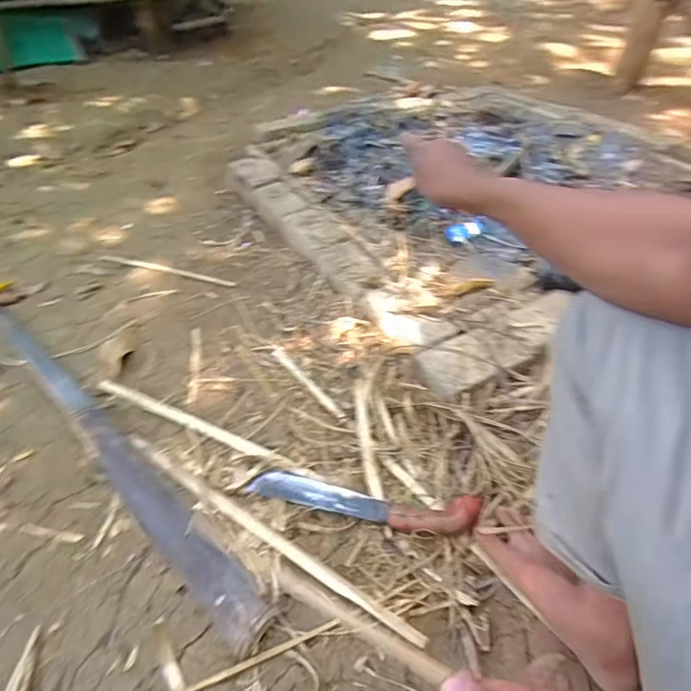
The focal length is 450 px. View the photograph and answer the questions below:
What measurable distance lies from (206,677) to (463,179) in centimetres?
65.3

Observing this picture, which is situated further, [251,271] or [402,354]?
[251,271]

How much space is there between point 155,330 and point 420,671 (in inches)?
34.20

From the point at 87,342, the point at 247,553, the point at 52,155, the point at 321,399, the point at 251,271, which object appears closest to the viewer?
the point at 247,553

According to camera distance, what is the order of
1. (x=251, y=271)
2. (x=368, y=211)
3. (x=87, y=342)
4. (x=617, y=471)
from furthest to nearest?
(x=368, y=211)
(x=251, y=271)
(x=87, y=342)
(x=617, y=471)

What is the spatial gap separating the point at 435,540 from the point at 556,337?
46.7 cm

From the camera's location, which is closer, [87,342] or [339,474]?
[339,474]

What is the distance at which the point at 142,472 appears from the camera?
0.764 metres

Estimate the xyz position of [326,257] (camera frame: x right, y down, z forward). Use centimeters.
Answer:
(-4.8, -22.0, 113.3)

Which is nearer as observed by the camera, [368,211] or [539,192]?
[539,192]

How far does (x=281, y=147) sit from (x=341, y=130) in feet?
0.909

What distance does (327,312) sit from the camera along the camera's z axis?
102.8cm

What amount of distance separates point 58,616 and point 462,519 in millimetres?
565

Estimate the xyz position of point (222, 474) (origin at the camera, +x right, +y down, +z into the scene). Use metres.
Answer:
(-0.202, 0.212, 0.742)

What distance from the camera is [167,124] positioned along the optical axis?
2509 millimetres

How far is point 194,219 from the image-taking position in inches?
58.78

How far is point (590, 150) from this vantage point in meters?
1.657

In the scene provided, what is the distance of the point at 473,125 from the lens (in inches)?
72.93

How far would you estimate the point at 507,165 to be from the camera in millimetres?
1480

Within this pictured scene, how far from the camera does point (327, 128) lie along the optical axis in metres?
1.775

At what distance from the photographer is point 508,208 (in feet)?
1.466

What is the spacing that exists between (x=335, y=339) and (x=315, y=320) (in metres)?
0.079

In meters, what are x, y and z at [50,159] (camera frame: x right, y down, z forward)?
(-1.381, -0.871, 2.115)
